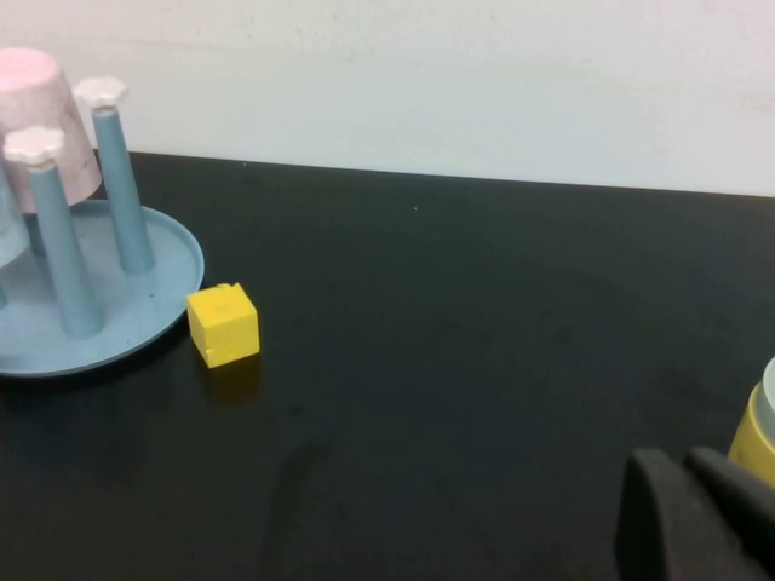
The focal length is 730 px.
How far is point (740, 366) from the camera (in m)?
0.48
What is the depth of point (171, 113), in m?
0.64
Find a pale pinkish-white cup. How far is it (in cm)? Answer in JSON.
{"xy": [36, 96], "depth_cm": 40.2}
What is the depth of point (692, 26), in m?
0.58
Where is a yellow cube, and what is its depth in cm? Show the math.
Location: (222, 314)
Edges: (212, 288), (236, 360)
Apparent size = √((236 - 212)² + (360 - 288)²) = 76 px
Physical size ≈ 4.8 cm
Distance = focal length · physical size / apparent size = 730 · 4.8 / 76 = 46.1 cm
